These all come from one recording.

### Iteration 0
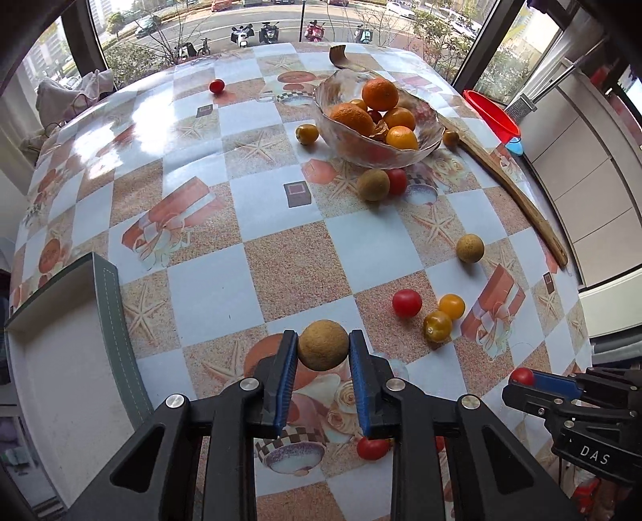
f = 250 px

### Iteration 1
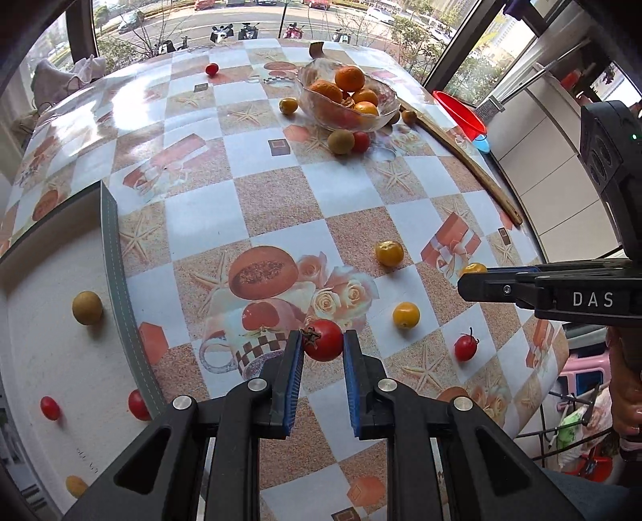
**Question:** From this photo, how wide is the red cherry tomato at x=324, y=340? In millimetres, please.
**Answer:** 18 mm

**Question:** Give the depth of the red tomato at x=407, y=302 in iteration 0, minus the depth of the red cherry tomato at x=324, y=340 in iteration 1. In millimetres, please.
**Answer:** 54 mm

